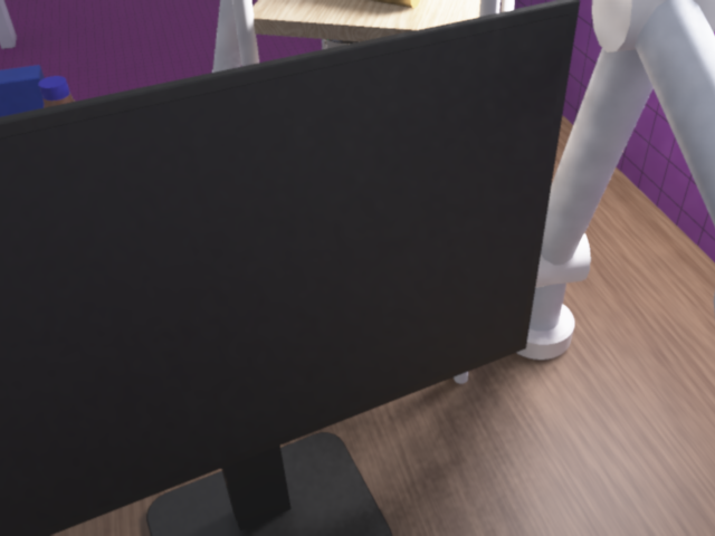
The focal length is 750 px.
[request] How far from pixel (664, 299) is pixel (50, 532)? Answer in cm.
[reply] 79.1 cm
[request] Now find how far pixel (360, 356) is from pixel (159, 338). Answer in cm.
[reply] 18.5 cm
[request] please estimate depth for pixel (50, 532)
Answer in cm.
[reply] 63.4 cm
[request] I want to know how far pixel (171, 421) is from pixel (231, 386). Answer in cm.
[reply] 5.5 cm
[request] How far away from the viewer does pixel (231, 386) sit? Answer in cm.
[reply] 62.1 cm
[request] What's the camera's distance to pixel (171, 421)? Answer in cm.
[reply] 61.5 cm
